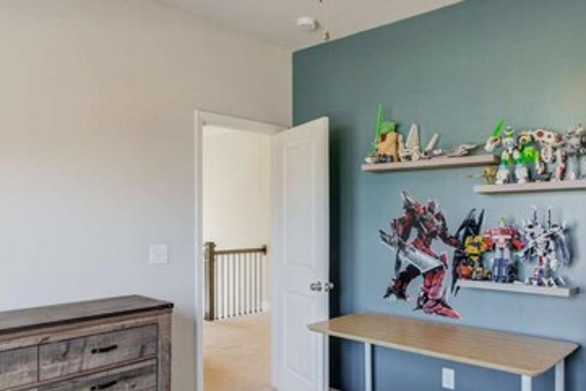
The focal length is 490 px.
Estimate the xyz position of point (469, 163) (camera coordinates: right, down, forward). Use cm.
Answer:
(104, -19, 287)

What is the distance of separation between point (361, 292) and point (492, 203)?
1.17 m

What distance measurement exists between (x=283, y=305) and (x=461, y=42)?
226cm

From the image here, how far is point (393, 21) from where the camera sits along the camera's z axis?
3420mm

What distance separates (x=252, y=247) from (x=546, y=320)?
5.02 meters

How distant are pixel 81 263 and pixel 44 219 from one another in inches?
12.5

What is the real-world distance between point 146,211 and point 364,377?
194 cm

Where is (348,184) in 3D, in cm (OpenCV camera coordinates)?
(42, -8, 369)

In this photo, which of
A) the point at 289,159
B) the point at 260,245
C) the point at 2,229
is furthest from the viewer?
the point at 260,245

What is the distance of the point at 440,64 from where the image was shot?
3.19 m

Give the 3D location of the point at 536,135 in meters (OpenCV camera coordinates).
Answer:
(1.33, -0.33, 2.65)

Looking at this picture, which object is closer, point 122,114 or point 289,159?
point 122,114

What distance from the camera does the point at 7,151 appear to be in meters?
2.55

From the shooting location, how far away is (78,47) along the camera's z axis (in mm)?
2838

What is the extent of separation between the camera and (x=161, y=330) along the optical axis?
2638 mm

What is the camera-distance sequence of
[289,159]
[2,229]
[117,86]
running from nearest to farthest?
[2,229] → [117,86] → [289,159]

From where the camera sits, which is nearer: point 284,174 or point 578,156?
point 578,156

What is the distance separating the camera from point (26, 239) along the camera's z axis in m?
2.60

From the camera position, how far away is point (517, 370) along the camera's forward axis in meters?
2.12

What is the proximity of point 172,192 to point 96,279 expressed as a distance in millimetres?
725

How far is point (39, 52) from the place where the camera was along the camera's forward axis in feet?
8.81

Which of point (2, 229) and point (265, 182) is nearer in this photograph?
point (2, 229)

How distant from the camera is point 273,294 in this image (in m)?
3.91
